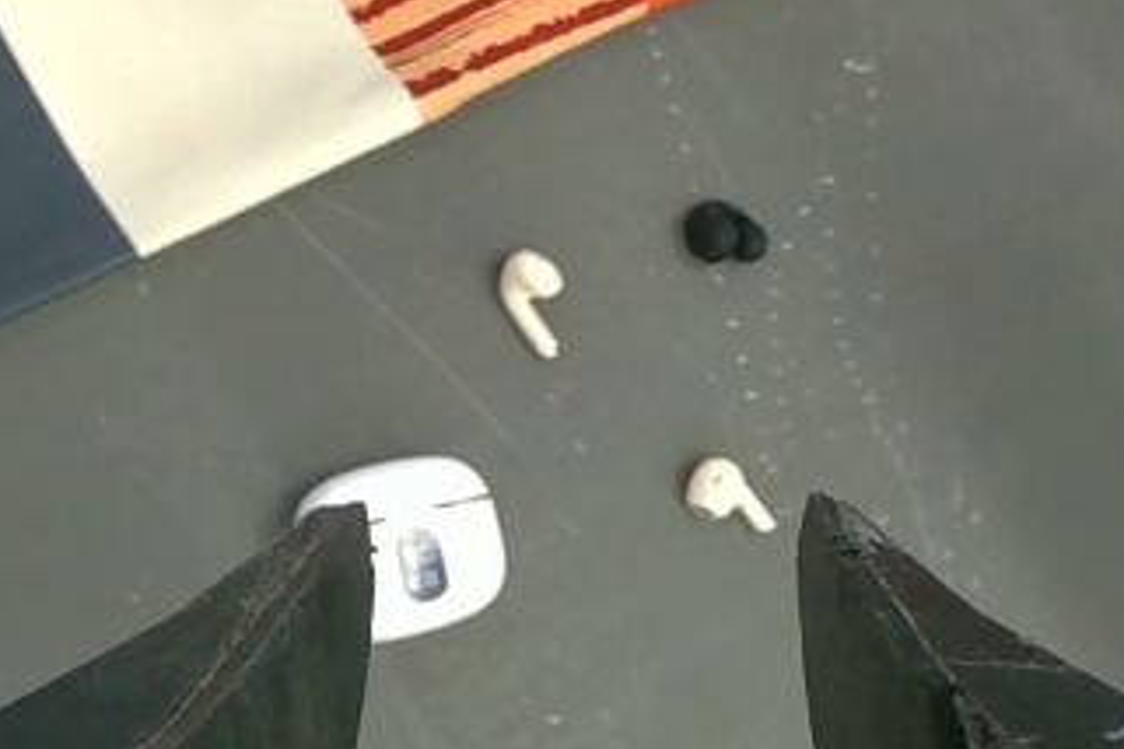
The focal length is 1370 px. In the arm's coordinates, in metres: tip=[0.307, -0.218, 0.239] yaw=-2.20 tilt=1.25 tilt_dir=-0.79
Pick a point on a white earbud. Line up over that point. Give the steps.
White earbud: pixel (526, 281)
Spot straight below the gripper: (210, 714)
Error right in the image ≈ 0.078 m
Error up in the image ≈ 0.125 m
Image right, in the arm's axes = (cos(yaw), sin(yaw)) = (cos(-2.20), sin(-2.20)) = (-0.589, -0.808)
Image up, in the arm's axes = (-sin(yaw), cos(yaw)) = (0.808, -0.589)
Move = error right × image right + error up × image up = 0.078 × (-0.589, -0.808) + 0.125 × (0.808, -0.589) = (0.055, -0.137) m
Target = tip + move = (0.307, -0.218) + (0.055, -0.137) = (0.362, -0.355) m
Distance to move = √(0.055² + (-0.137)²) = 0.148 m
Lined up already (within 0.02 m)? 0.148 ≥ 0.02, so no
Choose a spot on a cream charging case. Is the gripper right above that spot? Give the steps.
Cream charging case: pixel (432, 519)
Spot straight below the gripper: (210, 714)
Error right in the image ≈ 0.048 m
Error up in the image ≈ 0.050 m
Image right, in the arm's axes = (cos(yaw), sin(yaw)) = (cos(-2.20), sin(-2.20)) = (-0.589, -0.808)
Image up, in the arm's axes = (-sin(yaw), cos(yaw)) = (0.808, -0.589)
Move = error right × image right + error up × image up = 0.048 × (-0.589, -0.808) + 0.050 × (0.808, -0.589) = (0.012, -0.068) m
Target = tip + move = (0.307, -0.218) + (0.012, -0.068) = (0.319, -0.286) m
Distance to move = √(0.012² + (-0.068)²) = 0.069 m
Lined up (within 0.02 m)? 0.069 ≥ 0.02, so no
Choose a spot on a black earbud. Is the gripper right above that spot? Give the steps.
Black earbud: pixel (719, 229)
Spot straight below the gripper: (210, 714)
Error right in the image ≈ 0.142 m
Error up in the image ≈ 0.153 m
Image right, in the arm's axes = (cos(yaw), sin(yaw)) = (cos(-2.20), sin(-2.20)) = (-0.589, -0.808)
Image up, in the arm's axes = (-sin(yaw), cos(yaw)) = (0.808, -0.589)
Move = error right × image right + error up × image up = 0.142 × (-0.589, -0.808) + 0.153 × (0.808, -0.589) = (0.040, -0.205) m
Target = tip + move = (0.307, -0.218) + (0.040, -0.205) = (0.347, -0.423) m
Distance to move = √(0.040² + (-0.205)²) = 0.209 m
Lined up (within 0.02 m)? 0.209 ≥ 0.02, so no
